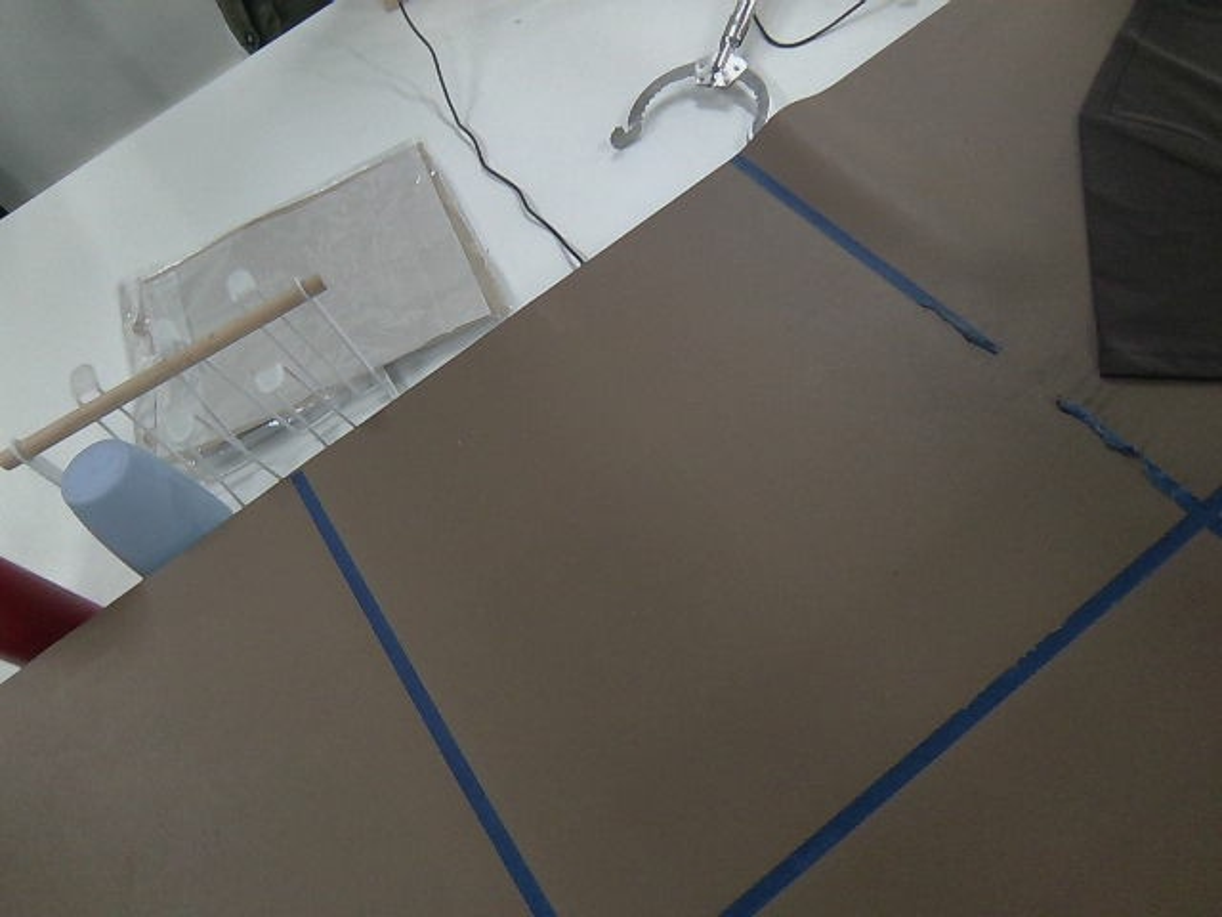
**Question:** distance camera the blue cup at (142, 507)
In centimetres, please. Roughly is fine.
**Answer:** Approximately 61 centimetres

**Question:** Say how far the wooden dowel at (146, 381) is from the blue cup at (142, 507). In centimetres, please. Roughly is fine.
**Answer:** Approximately 9 centimetres

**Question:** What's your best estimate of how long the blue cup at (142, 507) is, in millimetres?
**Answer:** Approximately 95 millimetres

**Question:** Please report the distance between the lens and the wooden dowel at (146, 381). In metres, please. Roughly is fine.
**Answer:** Approximately 0.62 metres

